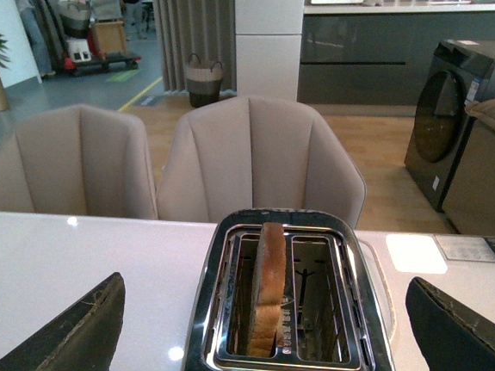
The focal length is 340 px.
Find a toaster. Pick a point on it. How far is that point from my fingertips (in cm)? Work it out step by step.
Where the fingertips would meet: pixel (263, 287), depth ≈ 10.0 cm
Toaster: pixel (329, 365), depth ≈ 24.0 cm
Forward = object depth - fingertip depth = 24.0 - 10.0 = 14.0 cm
Right of the fingertips ≈ 5.7 cm
Down from the fingertips ≈ 8.7 cm
Total distance = sqrt(forward^2 + right^2 + down^2) = sqrt(14.0^2 + 5.7^2 + 8.7^2) = 17.4 cm
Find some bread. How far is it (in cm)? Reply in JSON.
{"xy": [269, 267], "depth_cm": 26.8}
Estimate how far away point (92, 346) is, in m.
0.080
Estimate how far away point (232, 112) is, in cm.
85.6
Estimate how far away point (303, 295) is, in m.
0.410
